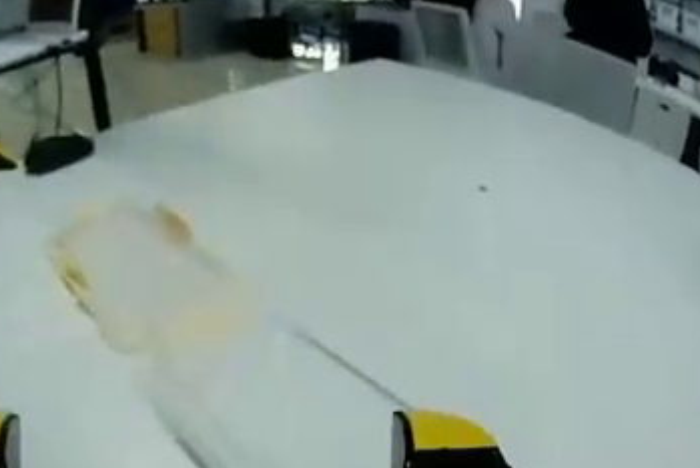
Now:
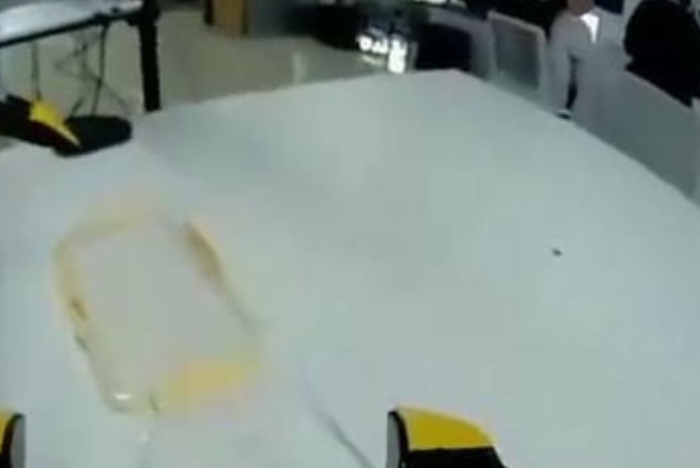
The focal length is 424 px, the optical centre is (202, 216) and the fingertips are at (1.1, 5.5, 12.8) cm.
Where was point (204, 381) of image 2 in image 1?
[196, 321]
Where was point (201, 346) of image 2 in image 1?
[189, 297]
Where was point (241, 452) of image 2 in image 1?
[237, 368]
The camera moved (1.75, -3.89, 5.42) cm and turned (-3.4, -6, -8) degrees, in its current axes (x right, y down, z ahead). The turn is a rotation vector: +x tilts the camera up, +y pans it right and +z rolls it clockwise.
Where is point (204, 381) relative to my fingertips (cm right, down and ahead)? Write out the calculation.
In image 1: (196, 321)
Lens distortion: too large to triangulate
Estimated depth ≈ 23.5 cm
Right of the camera ≈ 0.1 cm
Down from the camera ≈ 9.7 cm
From the fingertips = (right, down, depth) - fingertips = (0.1, 9.7, 23.5) - (1.1, 5.5, 12.8) = (-1.0, 4.2, 10.7) cm
Between the fingers? no
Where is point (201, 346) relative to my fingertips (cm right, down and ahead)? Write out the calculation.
In image 1: (189, 297)
Lens distortion: small
With the camera's turn undone = (189, 297) rotated by (3.4, 6, 8) degrees = (224, 272)
Shift in y = 272 - 346 = -74 px
Pixels from centre = 272 - 216 = 56 px
Depth = (focal length × move down - pixels from centre × move ahead) / shift = (424 × (-3.89) - 56 × 5.42) / (-74) = (-1649.36 - 303.52) / (-74) = -1952.88 / (-74) = 26.4 cm
Right of the camera ≈ -0.1 cm
Down from the camera ≈ 8.4 cm
From the fingertips = (right, down, depth) - fingertips = (-0.1, 8.4, 26.4) - (1.1, 5.5, 12.8) = (-1.2, 2.9, 13.6) cm
Between the fingers? no
